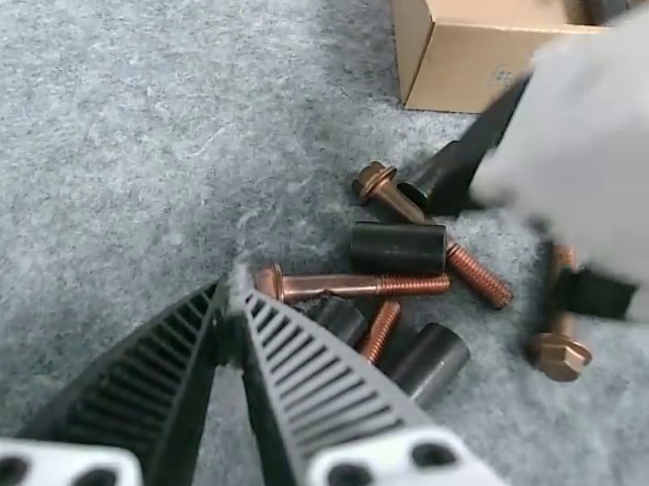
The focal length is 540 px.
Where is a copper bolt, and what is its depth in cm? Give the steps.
Pixel: (283, 288)
Edge pixels: (255, 282), (440, 293)
Size in the image = sqrt((440 - 255)^2 + (293 - 282)^2) = 185 px
Physical size: about 6.9 cm
Distance from the camera = focal length * physical size / size in the image = 540 * 6.9 / 185 = 20.1 cm
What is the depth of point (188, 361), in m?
0.102
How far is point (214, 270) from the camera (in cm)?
20.9
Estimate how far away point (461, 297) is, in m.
0.206
